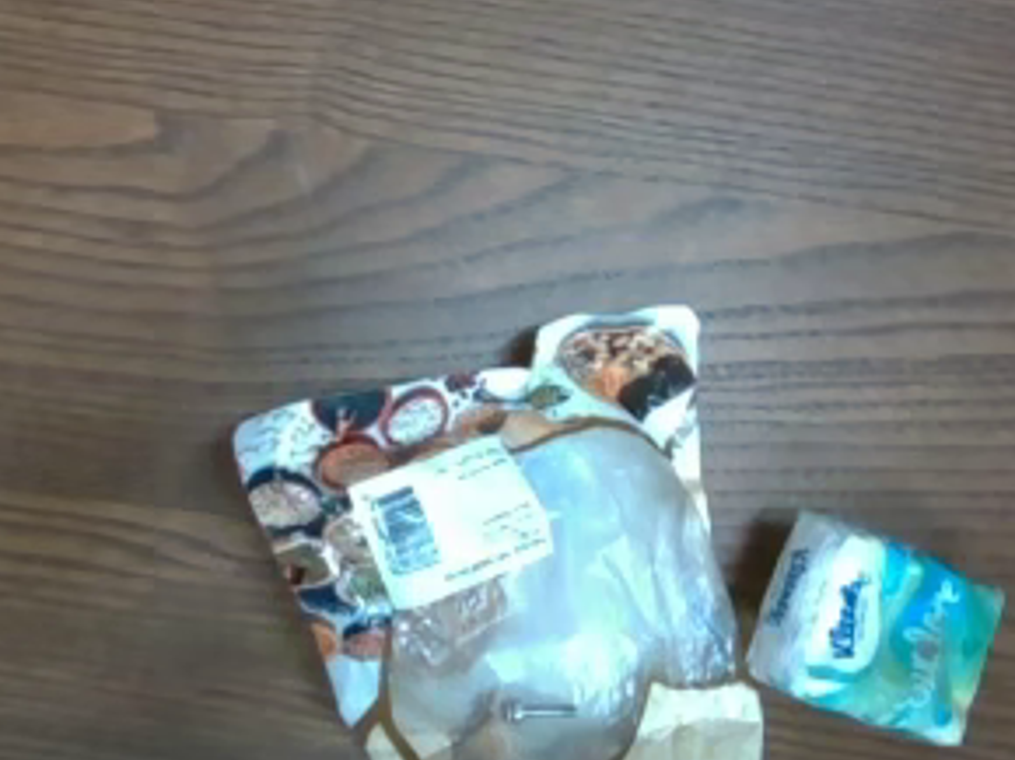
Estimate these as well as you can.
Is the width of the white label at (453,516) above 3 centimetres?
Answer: Yes.
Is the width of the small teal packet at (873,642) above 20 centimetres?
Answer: No.
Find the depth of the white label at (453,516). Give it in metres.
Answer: About 0.317 metres.
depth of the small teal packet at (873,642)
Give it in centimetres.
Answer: About 33.1 centimetres.
